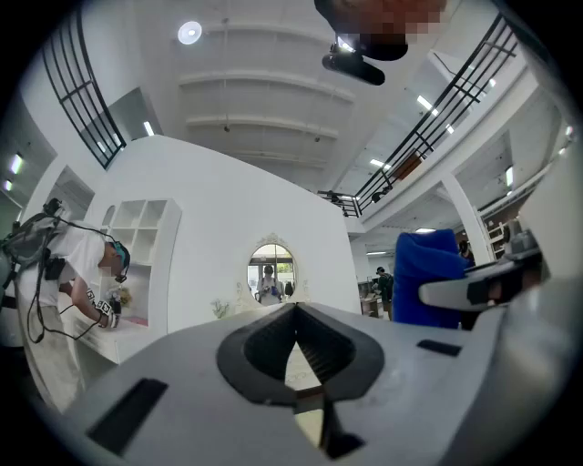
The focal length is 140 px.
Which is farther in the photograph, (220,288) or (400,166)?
(400,166)

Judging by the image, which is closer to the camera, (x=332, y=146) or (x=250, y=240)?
(x=250, y=240)

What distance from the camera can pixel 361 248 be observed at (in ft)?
14.799

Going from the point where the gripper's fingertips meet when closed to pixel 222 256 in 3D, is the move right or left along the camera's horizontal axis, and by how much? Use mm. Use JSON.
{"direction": "left", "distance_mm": 637}

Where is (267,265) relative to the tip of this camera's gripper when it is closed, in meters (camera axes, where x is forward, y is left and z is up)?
(1.111, 0.232, -0.234)

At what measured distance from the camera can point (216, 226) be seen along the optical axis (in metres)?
1.256

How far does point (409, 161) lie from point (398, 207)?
108.0 centimetres

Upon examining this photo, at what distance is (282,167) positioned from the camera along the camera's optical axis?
4.914 meters

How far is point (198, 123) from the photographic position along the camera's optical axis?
3.086 metres

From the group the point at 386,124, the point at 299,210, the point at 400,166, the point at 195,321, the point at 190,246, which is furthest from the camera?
the point at 386,124

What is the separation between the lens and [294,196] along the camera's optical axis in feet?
5.149

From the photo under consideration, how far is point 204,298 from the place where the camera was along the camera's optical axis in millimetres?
1001

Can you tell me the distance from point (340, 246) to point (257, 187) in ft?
3.744

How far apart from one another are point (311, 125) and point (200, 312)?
16.501 feet

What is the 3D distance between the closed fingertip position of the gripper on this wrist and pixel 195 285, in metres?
1.323

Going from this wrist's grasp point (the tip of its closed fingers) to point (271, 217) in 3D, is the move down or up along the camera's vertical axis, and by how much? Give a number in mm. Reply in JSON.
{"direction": "up", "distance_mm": 216}

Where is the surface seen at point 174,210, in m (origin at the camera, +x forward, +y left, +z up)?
(1.113, 1.169, 0.231)

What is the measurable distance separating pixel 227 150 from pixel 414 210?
235.96 inches

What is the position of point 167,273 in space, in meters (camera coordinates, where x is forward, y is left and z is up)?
(0.980, 1.148, -0.366)

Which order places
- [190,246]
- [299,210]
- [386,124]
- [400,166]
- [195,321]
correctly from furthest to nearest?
[386,124] > [400,166] > [299,210] > [190,246] > [195,321]

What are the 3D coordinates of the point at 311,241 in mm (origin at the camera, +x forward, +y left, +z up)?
(1384, -204, -80)

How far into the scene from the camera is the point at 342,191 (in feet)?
17.984

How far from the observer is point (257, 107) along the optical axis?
3.058 meters

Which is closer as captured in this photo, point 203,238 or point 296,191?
point 203,238

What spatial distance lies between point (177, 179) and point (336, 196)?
3.958 meters

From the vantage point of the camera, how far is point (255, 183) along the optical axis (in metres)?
1.530

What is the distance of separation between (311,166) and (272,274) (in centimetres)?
487.7
